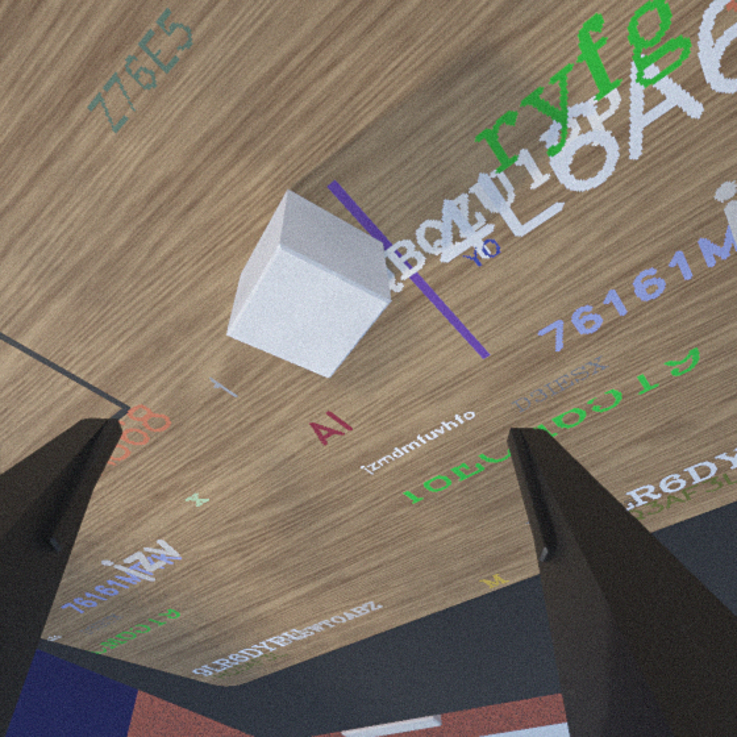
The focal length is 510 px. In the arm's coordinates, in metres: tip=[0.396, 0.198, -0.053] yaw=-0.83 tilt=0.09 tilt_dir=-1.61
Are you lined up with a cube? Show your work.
Cube: at (309, 287)
Spot straight below the gripper: (318, 337)
Gap right in the image: about -0.002 m
Gap up in the image: about 0.015 m
Image right, in the arm's axes = (cos(yaw), sin(yaw)) = (cos(-0.83), sin(-0.83)) = (0.675, -0.738)
Image up, in the arm's axes = (-sin(yaw), cos(yaw)) = (0.738, 0.675)
Move = gap right * image right + gap up * image up = -0.002 * (0.675, -0.738) + 0.015 * (0.738, 0.675) = (0.010, 0.012) m
Goal = tip + move = (0.396, 0.198) + (0.010, 0.012) = (0.406, 0.210) m
Distance to move = sqrt(0.010^2 + 0.012^2) = 0.016 m
Lined up (within 0.02 m)? 0.016 < 0.02, so yes
